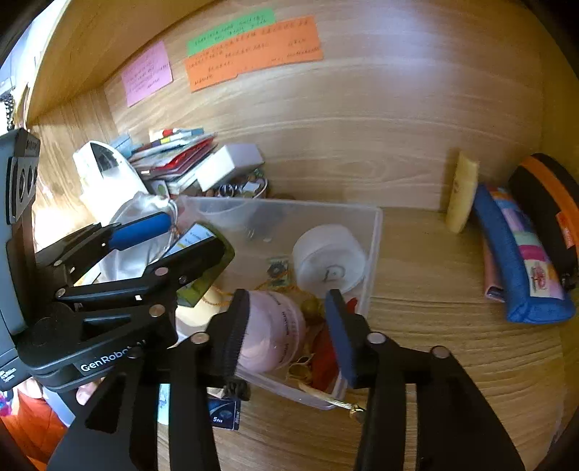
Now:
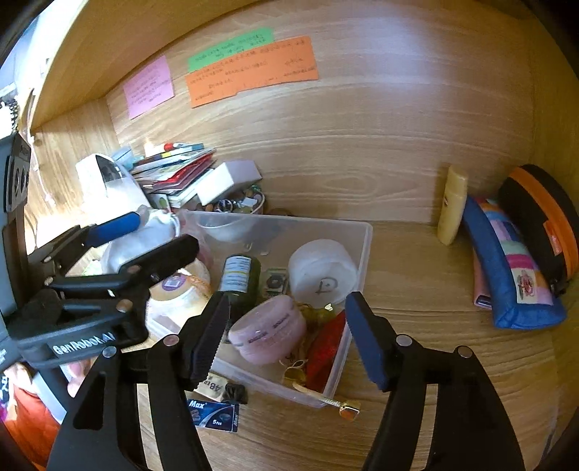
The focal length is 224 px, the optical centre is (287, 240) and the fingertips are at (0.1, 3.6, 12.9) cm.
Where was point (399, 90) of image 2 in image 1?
[408, 73]
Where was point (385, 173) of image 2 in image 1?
[394, 158]
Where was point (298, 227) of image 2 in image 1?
[303, 212]
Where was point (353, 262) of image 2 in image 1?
[361, 249]
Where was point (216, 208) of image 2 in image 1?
[217, 193]
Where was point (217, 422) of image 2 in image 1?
[218, 420]
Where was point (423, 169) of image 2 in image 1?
[433, 154]
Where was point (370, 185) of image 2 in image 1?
[378, 170]
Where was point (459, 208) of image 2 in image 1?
[469, 196]
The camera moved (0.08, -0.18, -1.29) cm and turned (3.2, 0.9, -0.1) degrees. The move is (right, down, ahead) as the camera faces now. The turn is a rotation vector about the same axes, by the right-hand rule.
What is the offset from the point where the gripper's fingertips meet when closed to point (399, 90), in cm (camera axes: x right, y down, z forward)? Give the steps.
In image 1: (408, 73)
Lens distortion: too large to triangulate
Depth ≈ 19.9 cm
Right of the camera ≈ 13.5 cm
Down from the camera ≈ -18.0 cm
From the fingertips = (right, down, depth) - fingertips = (13.5, -18.0, 19.9) - (0.1, 3.6, 12.9) = (13.4, -21.6, 7.0) cm
Would the fingertips close on that exact spot? no
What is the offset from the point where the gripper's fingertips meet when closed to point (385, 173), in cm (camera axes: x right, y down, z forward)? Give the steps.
In image 1: (394, 158)
Lens distortion: too large to triangulate
Depth ≈ 27.4 cm
Right of the camera ≈ 13.4 cm
Down from the camera ≈ -9.2 cm
From the fingertips = (right, down, depth) - fingertips = (13.4, -9.2, 27.4) - (0.1, 3.6, 12.9) = (13.3, -12.8, 14.5) cm
Would the fingertips close on that exact spot? no
